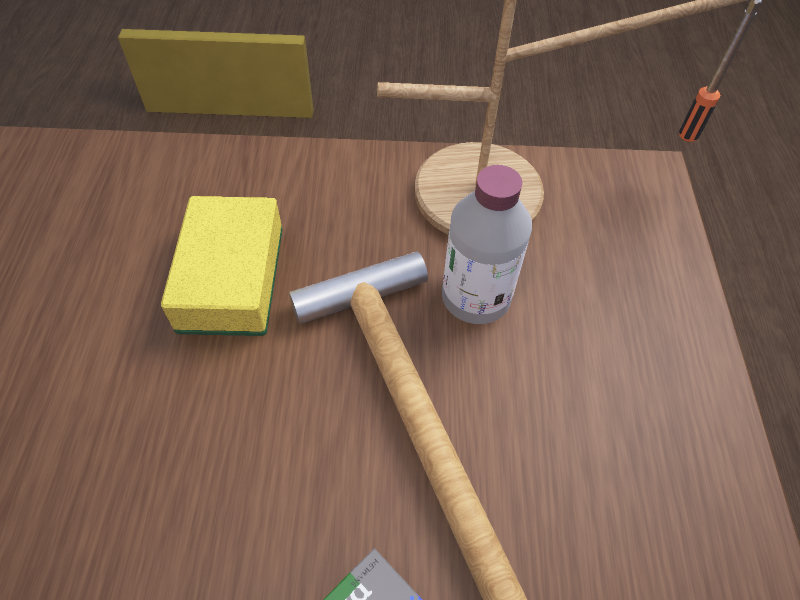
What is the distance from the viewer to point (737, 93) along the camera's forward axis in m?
2.10

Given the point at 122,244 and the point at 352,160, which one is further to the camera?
the point at 352,160

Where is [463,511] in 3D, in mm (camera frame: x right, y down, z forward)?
(40, 135, 410)

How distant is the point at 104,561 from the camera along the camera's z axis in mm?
413

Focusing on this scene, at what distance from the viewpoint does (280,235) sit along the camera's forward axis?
1.839ft

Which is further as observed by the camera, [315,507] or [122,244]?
[122,244]

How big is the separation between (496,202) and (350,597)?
25.9 cm

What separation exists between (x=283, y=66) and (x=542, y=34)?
0.97m

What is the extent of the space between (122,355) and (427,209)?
279 mm

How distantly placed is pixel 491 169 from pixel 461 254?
6.4cm

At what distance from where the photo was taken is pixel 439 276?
1.788ft

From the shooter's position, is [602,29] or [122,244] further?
[122,244]

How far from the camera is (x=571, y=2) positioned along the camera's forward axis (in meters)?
2.38

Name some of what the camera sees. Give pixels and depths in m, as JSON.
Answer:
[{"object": "hammer", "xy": [416, 409], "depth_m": 0.448}, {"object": "screwdriver", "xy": [710, 93], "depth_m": 0.521}]

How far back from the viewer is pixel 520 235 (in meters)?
0.44

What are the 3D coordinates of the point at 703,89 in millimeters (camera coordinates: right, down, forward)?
(248, -172, 524)

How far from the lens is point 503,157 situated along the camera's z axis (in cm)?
60.7

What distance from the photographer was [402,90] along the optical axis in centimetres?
48.9
